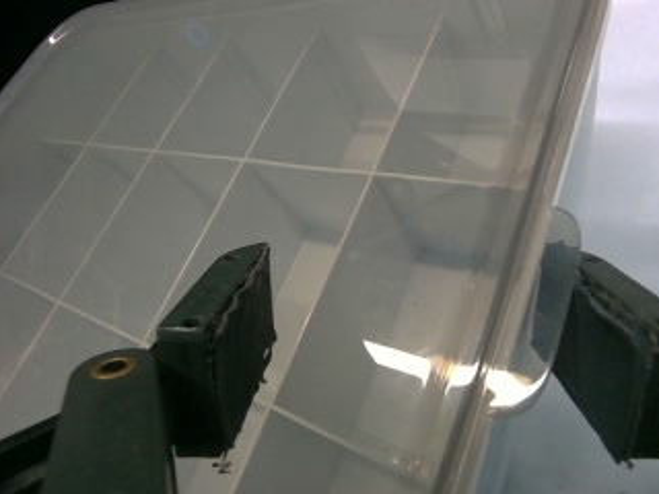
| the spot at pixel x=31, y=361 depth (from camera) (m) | 0.193 |
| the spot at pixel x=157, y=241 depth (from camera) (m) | 0.191 |
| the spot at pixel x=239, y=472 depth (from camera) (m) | 0.124 |
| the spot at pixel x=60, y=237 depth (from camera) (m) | 0.226 |
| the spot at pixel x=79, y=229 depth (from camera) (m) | 0.222 |
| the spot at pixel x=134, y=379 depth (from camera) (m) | 0.065 |
